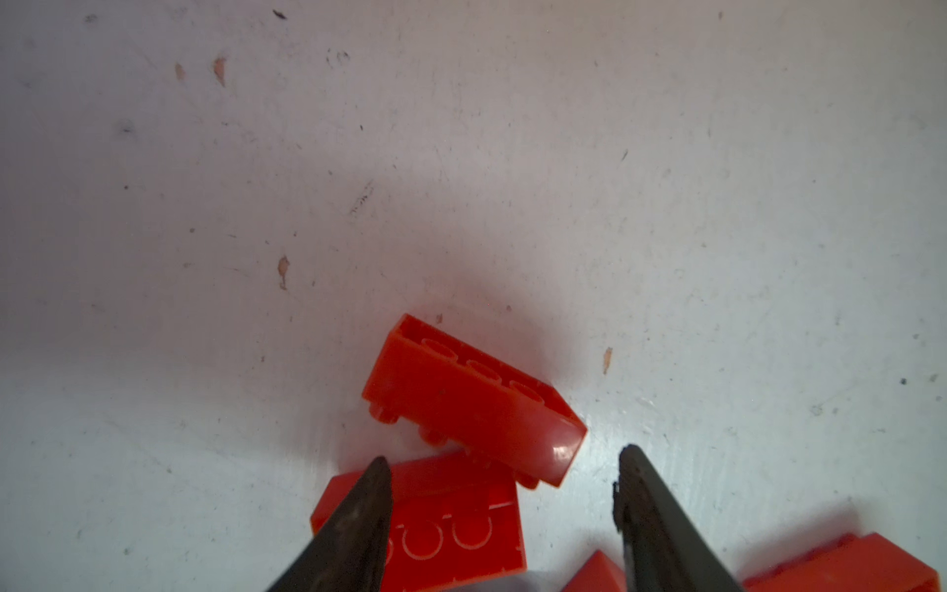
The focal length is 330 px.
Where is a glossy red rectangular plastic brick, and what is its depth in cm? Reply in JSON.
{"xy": [439, 383], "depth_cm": 9.4}
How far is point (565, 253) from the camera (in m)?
0.123
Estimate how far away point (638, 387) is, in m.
0.130
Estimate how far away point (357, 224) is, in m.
0.116
